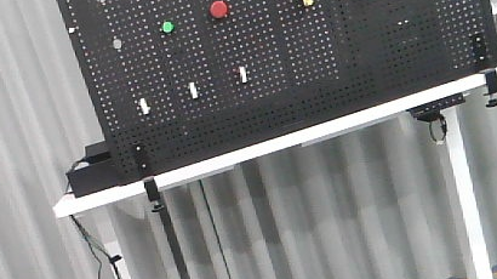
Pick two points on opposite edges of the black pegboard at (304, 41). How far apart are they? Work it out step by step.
Actual size ≈ 97.9 cm
Endpoints: (81, 71), (492, 17)
Size in the image = √((492 - 81)² + (71 - 17)²) = 415 px
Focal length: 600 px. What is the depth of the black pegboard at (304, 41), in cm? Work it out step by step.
Depth = focal length · actual size / size in the image = 600 · 97.9 / 415 = 141.5 cm
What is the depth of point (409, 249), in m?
2.241
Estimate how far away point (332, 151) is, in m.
2.166
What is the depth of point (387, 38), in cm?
142.8
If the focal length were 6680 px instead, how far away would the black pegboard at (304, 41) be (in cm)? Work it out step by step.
Depth = focal length · actual size / size in the image = 6680 · 97.9 / 415 = 1575.8 cm
